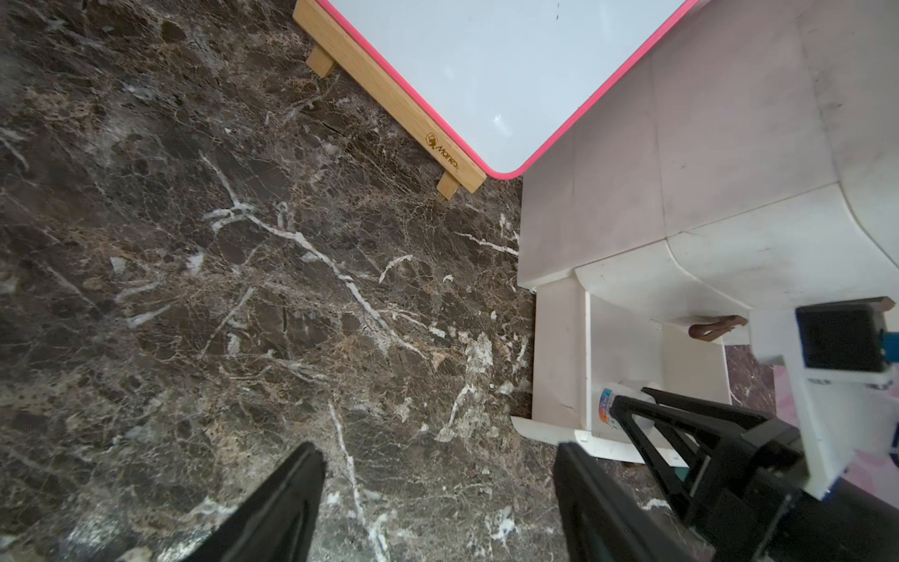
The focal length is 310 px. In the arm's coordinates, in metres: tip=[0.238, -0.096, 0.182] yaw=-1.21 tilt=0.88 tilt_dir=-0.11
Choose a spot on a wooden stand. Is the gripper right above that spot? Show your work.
Wooden stand: pixel (335, 51)
Spot straight below the gripper: (331, 412)
Offset right in the picture ≈ -0.031 m
Offset up in the picture ≈ 0.254 m
Picture right, in the arm's axes = (cos(yaw), sin(yaw)) = (cos(-1.21), sin(-1.21)) = (0.353, -0.936)
Picture up, in the arm's axes = (-sin(yaw), cos(yaw)) = (0.936, 0.353)
Move = offset right × picture right + offset up × picture up = -0.031 × (0.353, -0.936) + 0.254 × (0.936, 0.353) = (0.227, 0.119) m
Target = tip + move = (0.238, -0.096) + (0.227, 0.119) = (0.465, 0.023) m
Length of the move = √(0.227² + 0.119²) = 0.256 m
Lined up (within 0.02 m)? 0.256 ≥ 0.02, so no
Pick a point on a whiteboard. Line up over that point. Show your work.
Whiteboard: pixel (504, 67)
Spot straight below the gripper: (331, 412)
Offset right in the picture ≈ 0.085 m
Offset up in the picture ≈ 0.239 m
Picture right, in the arm's axes = (cos(yaw), sin(yaw)) = (cos(-1.21), sin(-1.21)) = (0.353, -0.936)
Picture up, in the arm's axes = (-sin(yaw), cos(yaw)) = (0.936, 0.353)
Move = offset right × picture right + offset up × picture up = 0.085 × (0.353, -0.936) + 0.239 × (0.936, 0.353) = (0.254, 0.005) m
Target = tip + move = (0.238, -0.096) + (0.254, 0.005) = (0.492, -0.091) m
Length of the move = √(0.254² + 0.005²) = 0.254 m
Lined up to begin with (within 0.02 m)? 0.254 ≥ 0.02, so no
